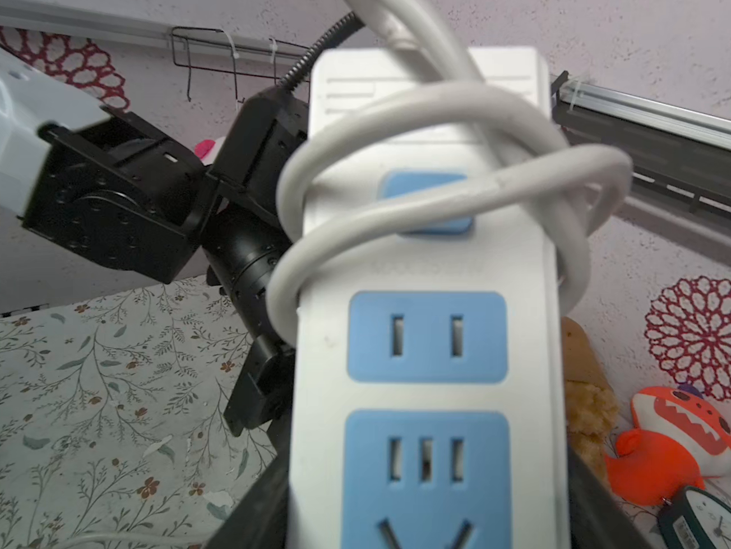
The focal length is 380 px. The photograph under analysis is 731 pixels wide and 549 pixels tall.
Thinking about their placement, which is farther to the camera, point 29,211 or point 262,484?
point 29,211

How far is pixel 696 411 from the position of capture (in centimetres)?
45.4

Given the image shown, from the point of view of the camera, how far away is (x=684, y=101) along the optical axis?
16.86 inches

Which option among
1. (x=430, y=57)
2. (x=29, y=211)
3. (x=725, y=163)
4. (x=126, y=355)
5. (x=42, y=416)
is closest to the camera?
(x=430, y=57)

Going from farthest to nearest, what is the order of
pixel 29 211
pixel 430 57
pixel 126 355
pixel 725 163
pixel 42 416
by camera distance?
pixel 126 355 > pixel 42 416 > pixel 725 163 > pixel 29 211 > pixel 430 57

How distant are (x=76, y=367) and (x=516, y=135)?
2.133 feet

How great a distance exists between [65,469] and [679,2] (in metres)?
0.88

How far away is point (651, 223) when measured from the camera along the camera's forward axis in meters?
0.50

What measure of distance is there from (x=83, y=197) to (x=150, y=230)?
0.04 meters

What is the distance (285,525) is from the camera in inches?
3.22

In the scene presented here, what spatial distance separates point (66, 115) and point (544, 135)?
0.861 ft

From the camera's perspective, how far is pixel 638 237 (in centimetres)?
52.1

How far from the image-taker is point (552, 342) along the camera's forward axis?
75 mm

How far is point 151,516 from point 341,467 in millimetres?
440

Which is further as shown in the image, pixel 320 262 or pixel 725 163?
pixel 725 163

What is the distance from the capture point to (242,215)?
0.809 feet

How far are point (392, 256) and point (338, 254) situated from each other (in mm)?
12

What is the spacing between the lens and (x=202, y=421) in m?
0.51

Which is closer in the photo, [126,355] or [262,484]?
[262,484]

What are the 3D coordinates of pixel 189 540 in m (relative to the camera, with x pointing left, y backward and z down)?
(0.162, -0.405, 0.234)

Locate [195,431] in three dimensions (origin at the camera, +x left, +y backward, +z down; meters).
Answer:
(0.197, -0.501, 0.173)

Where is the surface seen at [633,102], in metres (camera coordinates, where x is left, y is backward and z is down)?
(-0.372, -0.458, -0.223)

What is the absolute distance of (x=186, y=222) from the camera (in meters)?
0.24
